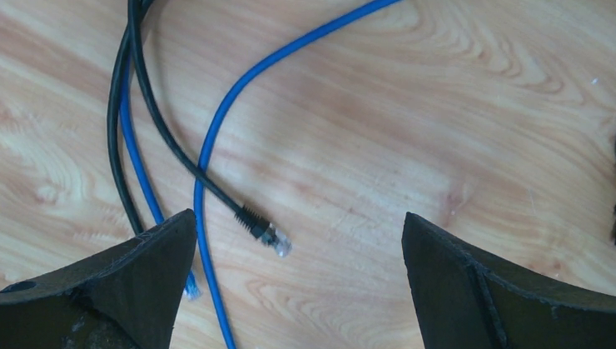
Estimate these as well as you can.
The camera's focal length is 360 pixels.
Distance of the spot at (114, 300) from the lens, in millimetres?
82 millimetres
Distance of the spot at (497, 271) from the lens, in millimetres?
89 millimetres
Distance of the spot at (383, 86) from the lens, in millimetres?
230 millimetres
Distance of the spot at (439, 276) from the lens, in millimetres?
110 millimetres
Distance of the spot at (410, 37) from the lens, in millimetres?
223 millimetres
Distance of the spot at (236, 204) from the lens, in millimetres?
236 millimetres
